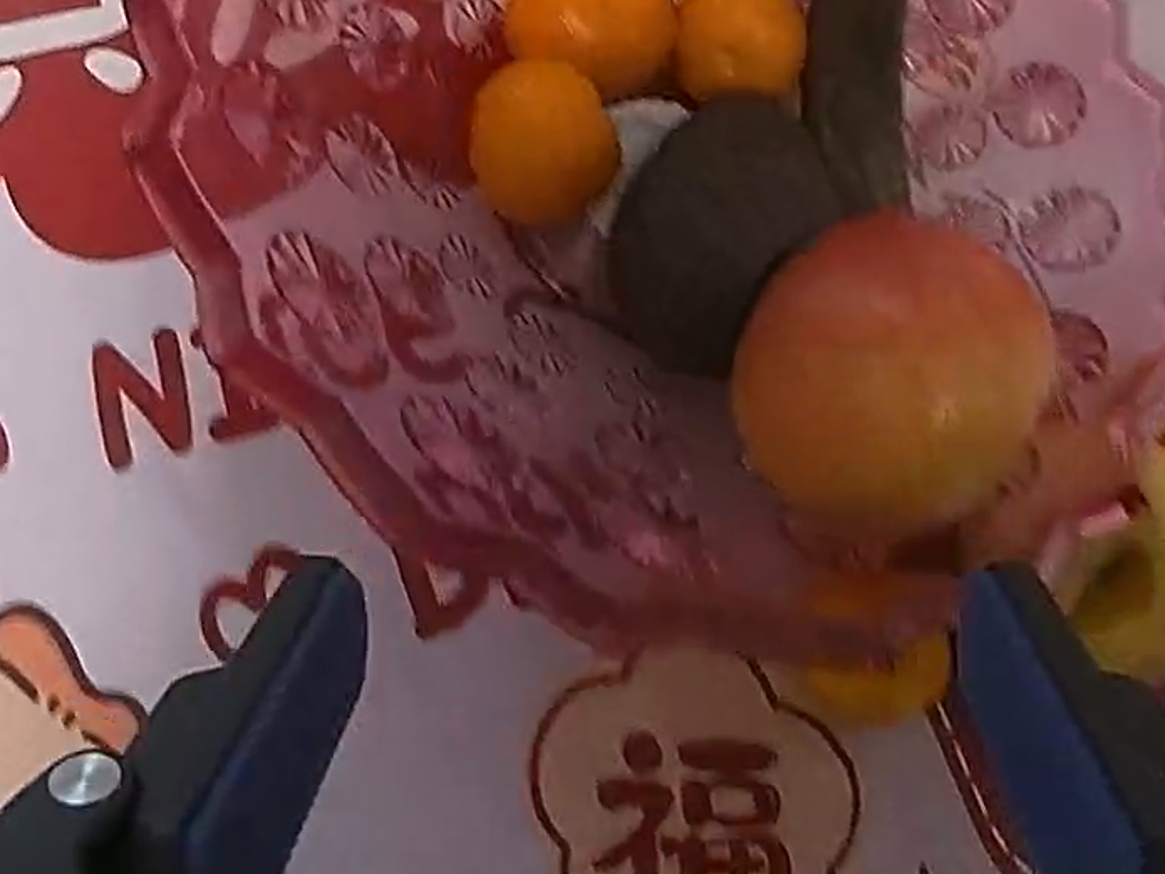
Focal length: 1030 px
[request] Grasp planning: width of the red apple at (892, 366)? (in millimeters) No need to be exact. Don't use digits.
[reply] Sixty-one millimetres
